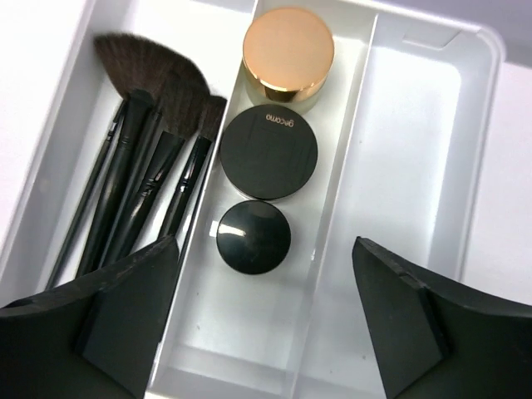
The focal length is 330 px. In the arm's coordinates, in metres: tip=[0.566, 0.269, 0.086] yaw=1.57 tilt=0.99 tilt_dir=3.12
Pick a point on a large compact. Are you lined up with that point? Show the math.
Large compact: at (268, 154)
Going straight down, the gripper lands at: (262, 243)
Gap right in the image ≈ 0.004 m
Gap up in the image ≈ 0.056 m
Image right, in the arm's axes = (cos(yaw), sin(yaw)) = (cos(1.57), sin(1.57)) = (0.001, 1.000)
Image up, in the arm's axes = (-sin(yaw), cos(yaw)) = (-1.000, 0.001)
Move = gap right × image right + gap up × image up = 0.004 × (0.001, 1.000) + 0.056 × (-1.000, 0.001) = (-0.056, 0.004) m
Goal = tip + move = (0.566, 0.269) + (-0.056, 0.004) = (0.510, 0.273) m
Distance to move = √((-0.056)² + 0.004²) = 0.056 m
Lined up (within 0.02 m)? 0.056 ≥ 0.02, so no
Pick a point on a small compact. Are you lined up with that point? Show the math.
Small compact: at (253, 237)
Going straight down, the gripper lands at: (262, 243)
Gap right in the image ≈ -0.005 m
Gap up in the image ≈ 0.004 m
Image right, in the arm's axes = (cos(yaw), sin(yaw)) = (cos(1.57), sin(1.57)) = (0.001, 1.000)
Image up, in the arm's axes = (-sin(yaw), cos(yaw)) = (-1.000, 0.001)
Move = gap right × image right + gap up × image up = -0.005 × (0.001, 1.000) + 0.004 × (-1.000, 0.001) = (-0.004, -0.005) m
Goal = tip + move = (0.566, 0.269) + (-0.004, -0.005) = (0.562, 0.264) m
Distance to move = √((-0.004)² + (-0.005)²) = 0.006 m
Lined up (within 0.02 m)? 0.006 < 0.02, so yes
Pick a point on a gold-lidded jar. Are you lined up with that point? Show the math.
Gold-lidded jar: at (288, 51)
Going straight down, the gripper lands at: (262, 243)
Gap right in the image ≈ 0.016 m
Gap up in the image ≈ 0.114 m
Image right, in the arm's axes = (cos(yaw), sin(yaw)) = (cos(1.57), sin(1.57)) = (0.001, 1.000)
Image up, in the arm's axes = (-sin(yaw), cos(yaw)) = (-1.000, 0.001)
Move = gap right × image right + gap up × image up = 0.016 × (0.001, 1.000) + 0.114 × (-1.000, 0.001) = (-0.114, 0.016) m
Goal = tip + move = (0.566, 0.269) + (-0.114, 0.016) = (0.452, 0.285) m
Distance to move = √((-0.114)² + 0.016²) = 0.115 m
Lined up (within 0.02 m)? 0.115 ≥ 0.02, so no
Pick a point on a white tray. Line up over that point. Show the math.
White tray: at (475, 165)
Going straight down, the gripper lands at: (262, 243)
Gap right in the image ≈ 0.136 m
Gap up in the image ≈ 0.048 m
Image right, in the arm's axes = (cos(yaw), sin(yaw)) = (cos(1.57), sin(1.57)) = (0.001, 1.000)
Image up, in the arm's axes = (-sin(yaw), cos(yaw)) = (-1.000, 0.001)
Move = gap right × image right + gap up × image up = 0.136 × (0.001, 1.000) + 0.048 × (-1.000, 0.001) = (-0.048, 0.136) m
Goal = tip + move = (0.566, 0.269) + (-0.048, 0.136) = (0.518, 0.405) m
Distance to move = √((-0.048)² + 0.136²) = 0.144 m
Lined up before moving (within 0.02 m)? 0.144 ≥ 0.02, so no
